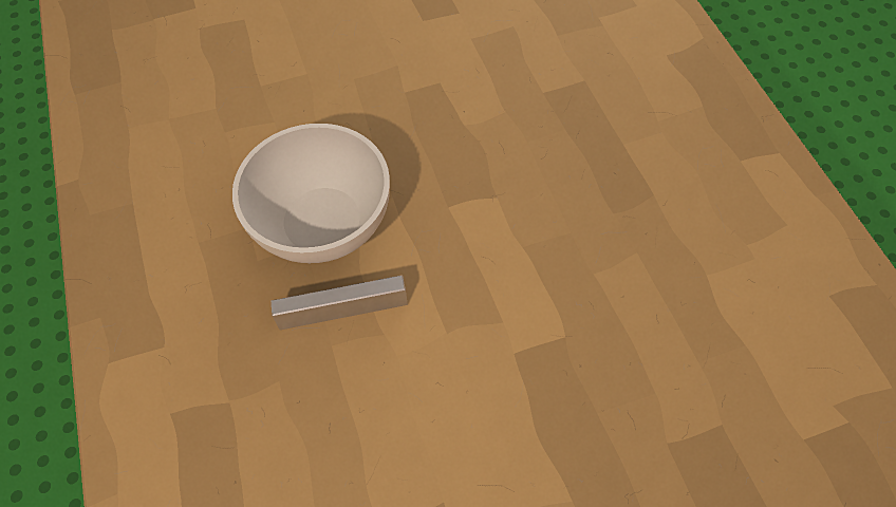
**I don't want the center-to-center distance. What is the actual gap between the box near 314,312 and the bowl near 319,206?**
1.7 cm

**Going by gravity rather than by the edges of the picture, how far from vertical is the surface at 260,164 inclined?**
11°

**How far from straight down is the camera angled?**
30°

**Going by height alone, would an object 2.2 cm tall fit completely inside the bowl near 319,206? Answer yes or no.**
Yes

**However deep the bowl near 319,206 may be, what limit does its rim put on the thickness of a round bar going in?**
9.1 cm

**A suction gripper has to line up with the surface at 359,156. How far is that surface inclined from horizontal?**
71°

